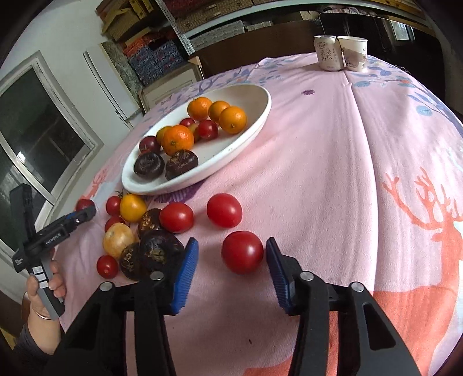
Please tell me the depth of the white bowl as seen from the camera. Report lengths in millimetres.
235 mm
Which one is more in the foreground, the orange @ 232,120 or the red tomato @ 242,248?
the red tomato
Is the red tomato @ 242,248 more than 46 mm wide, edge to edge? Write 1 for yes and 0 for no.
0
